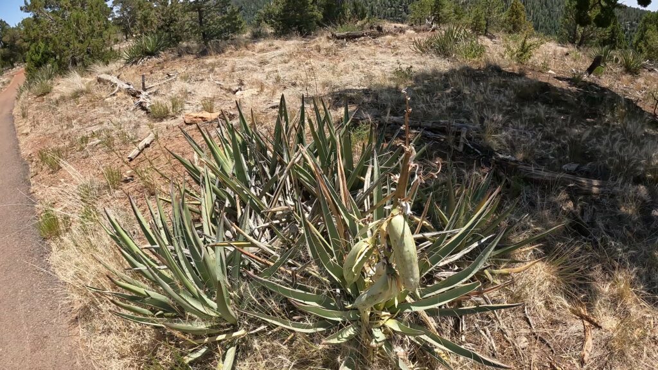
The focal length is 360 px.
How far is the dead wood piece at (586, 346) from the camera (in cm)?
221.9
